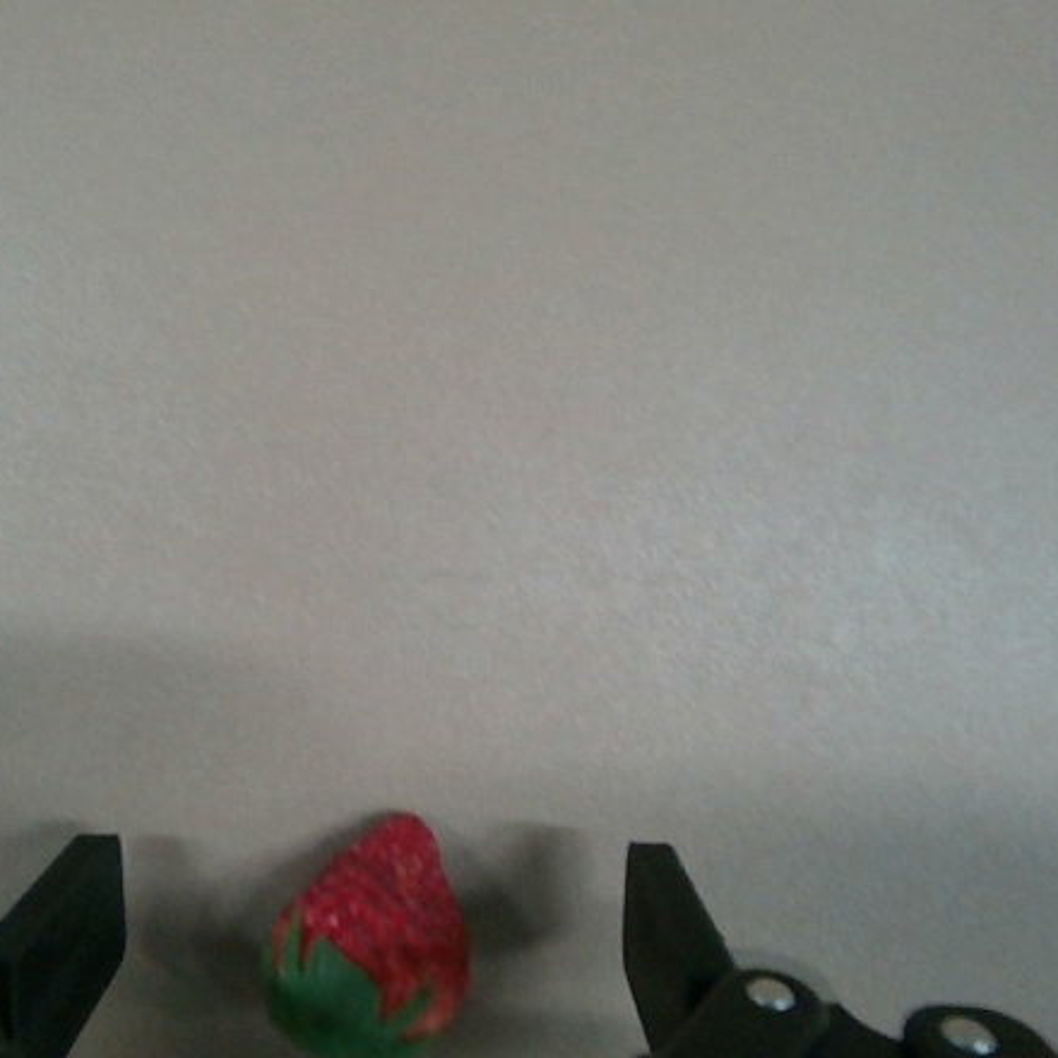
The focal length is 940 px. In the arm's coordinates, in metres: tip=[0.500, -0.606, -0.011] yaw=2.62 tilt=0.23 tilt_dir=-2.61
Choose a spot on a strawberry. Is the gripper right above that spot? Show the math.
Strawberry: pixel (369, 948)
Going straight down, the gripper lands at: (374, 901)
Offset right in the image ≈ -0.002 m
Offset up in the image ≈ -0.001 m
Image right, in the arm's axes = (cos(yaw), sin(yaw)) = (cos(2.62), sin(2.62)) = (-0.867, 0.498)
Image up, in the arm's axes = (-sin(yaw), cos(yaw)) = (-0.498, -0.867)
Move = offset right × image right + offset up × image up = -0.002 × (-0.867, 0.498) + (-0.001) × (-0.498, -0.867) = (0.002, 0.000) m
Goal = tip + move = (0.500, -0.606) + (0.002, 0.000) = (0.502, -0.606) m
Length of the move = √(0.002² + 0.000²) = 0.002 m
Lined up (within 0.02 m)? 0.002 < 0.02, so yes
